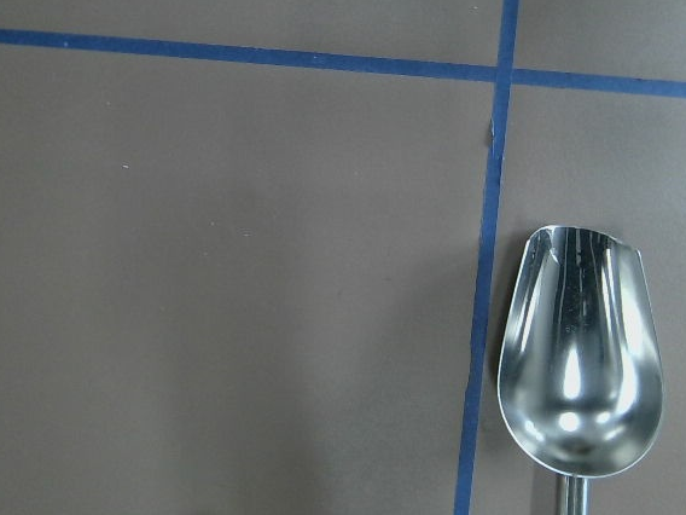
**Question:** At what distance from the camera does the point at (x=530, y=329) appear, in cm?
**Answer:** The point at (x=530, y=329) sits about 35.3cm away.

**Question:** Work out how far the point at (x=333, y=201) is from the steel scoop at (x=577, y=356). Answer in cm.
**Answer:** 18.1cm

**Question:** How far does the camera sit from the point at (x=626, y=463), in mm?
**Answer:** About 332mm.

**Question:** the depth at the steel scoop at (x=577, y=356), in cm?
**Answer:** It's about 35.0cm away.

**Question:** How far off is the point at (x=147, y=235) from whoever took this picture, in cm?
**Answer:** 36.5cm, roughly.

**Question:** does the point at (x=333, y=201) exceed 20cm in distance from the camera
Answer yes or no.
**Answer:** Yes.

